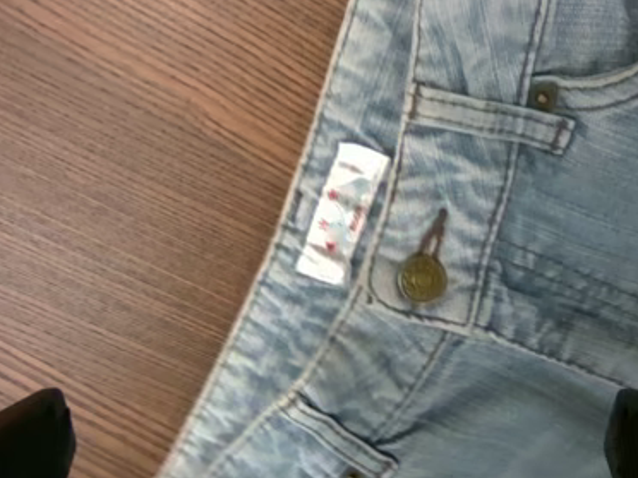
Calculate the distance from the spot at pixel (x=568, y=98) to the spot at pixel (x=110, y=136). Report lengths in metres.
0.162 metres

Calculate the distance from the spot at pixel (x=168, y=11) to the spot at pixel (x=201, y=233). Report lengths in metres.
0.080 metres

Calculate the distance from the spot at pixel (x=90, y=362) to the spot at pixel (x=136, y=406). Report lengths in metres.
0.027 metres

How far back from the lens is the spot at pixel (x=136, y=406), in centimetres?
24.1 centimetres

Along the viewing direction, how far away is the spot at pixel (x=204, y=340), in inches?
9.0 inches

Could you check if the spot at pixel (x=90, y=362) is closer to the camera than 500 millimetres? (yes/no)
yes

